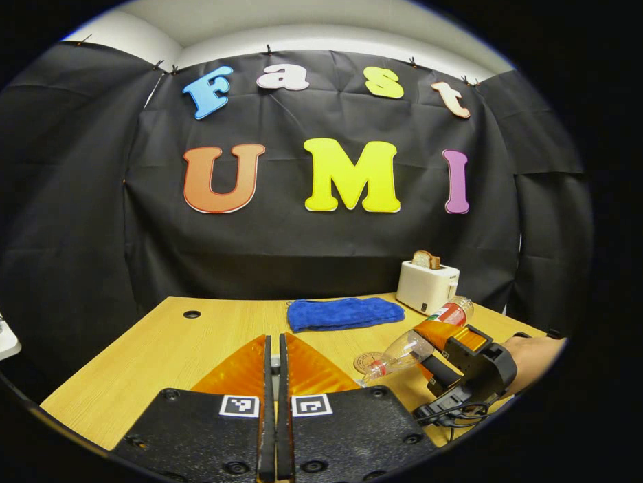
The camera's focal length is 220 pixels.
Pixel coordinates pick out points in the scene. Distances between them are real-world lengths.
### What is the direct line distance between the point at (437, 182) and the point at (398, 148)?
8 in

### Is the separation between the point at (389, 378) and the camera under 20 in?
yes

### Depth of the point at (99, 198) from the viewer?
17 in

### Estimate depth: the point at (110, 196).
19 in

### please estimate depth for the point at (437, 182)
29 in

### I want to know how far the point at (315, 97) is from the camera.
28 in

